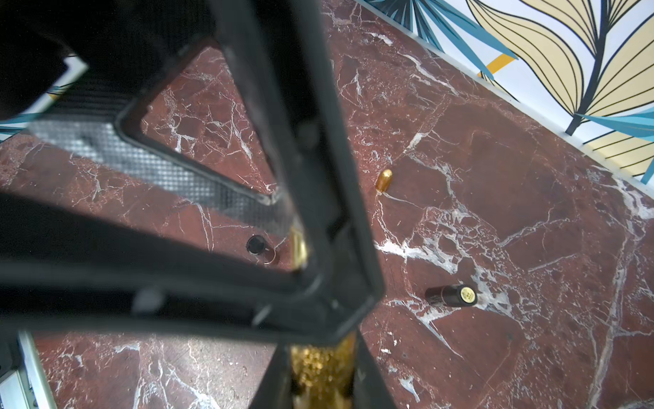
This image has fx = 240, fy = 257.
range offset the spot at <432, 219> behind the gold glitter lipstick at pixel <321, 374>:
27 cm
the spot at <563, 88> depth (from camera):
37 cm
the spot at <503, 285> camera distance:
31 cm
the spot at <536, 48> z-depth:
36 cm
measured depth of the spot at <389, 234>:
33 cm
